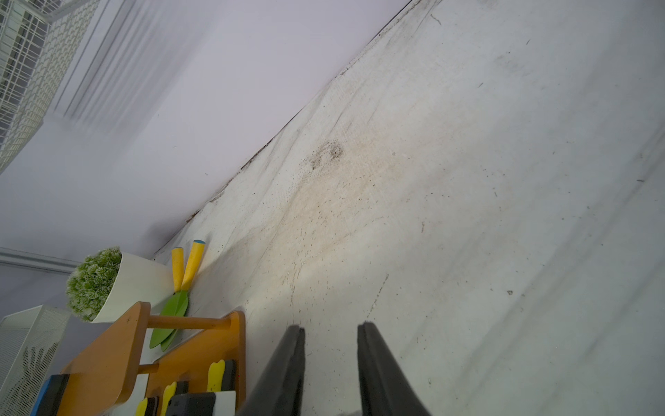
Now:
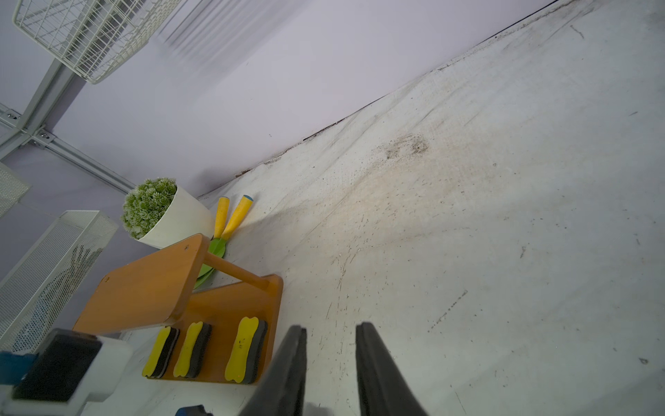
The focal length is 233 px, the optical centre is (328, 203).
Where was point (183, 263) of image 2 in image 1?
[126, 337]
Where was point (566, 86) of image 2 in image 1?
[434, 70]
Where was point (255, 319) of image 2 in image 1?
[221, 362]
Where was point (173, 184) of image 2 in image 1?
[117, 252]
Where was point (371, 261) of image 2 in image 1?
[313, 271]
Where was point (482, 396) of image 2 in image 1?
[410, 363]
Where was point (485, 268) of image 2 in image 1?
[398, 250]
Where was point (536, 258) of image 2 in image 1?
[432, 229]
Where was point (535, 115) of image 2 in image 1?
[416, 101]
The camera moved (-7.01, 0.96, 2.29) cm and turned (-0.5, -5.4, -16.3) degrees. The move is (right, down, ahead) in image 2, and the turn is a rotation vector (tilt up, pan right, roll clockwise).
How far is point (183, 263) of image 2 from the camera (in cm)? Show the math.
Match in image 1: (126, 337)
Lens distortion: small, but non-square pixels can throw off triangulation
Estimated depth ≈ 27.2 cm
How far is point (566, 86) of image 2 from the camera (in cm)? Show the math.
Match in image 1: (434, 70)
Lens distortion: small, but non-square pixels can throw off triangulation
Estimated depth ≈ 28.5 cm
